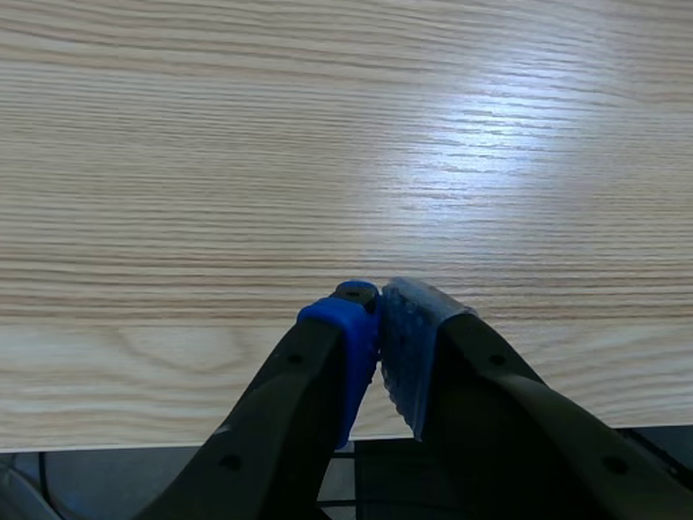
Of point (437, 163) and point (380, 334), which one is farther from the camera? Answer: The farther one is point (437, 163).
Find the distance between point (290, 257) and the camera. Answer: 16.9 centimetres, roughly.
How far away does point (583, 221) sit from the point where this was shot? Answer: I'd estimate 19.0 centimetres.
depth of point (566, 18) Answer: It's 21.3 centimetres away.
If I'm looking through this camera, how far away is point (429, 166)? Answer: It's 18.6 centimetres away.
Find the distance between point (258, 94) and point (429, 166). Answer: Roughly 6.3 centimetres.
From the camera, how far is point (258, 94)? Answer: 18.1 centimetres, roughly.
